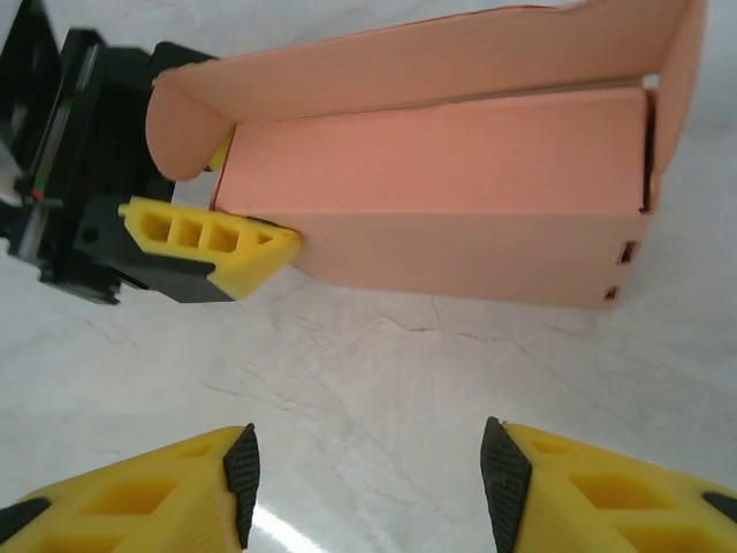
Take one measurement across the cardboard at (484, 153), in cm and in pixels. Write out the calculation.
True span ≈ 16.4 cm
Edge pixels: (152, 153), (673, 153)
Span in pixels = 673 - 152 = 521 px
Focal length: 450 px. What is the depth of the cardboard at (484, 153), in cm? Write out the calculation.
Distance from the camera = focal length × true span / span in pixels = 450 × 16.4 / 521 = 14.2 cm
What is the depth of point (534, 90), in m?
0.14
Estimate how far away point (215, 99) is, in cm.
16.8
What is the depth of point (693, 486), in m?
0.06
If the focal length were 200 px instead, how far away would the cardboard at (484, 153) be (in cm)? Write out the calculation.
Distance from the camera = focal length × true span / span in pixels = 200 × 16.4 / 521 = 6.3 cm
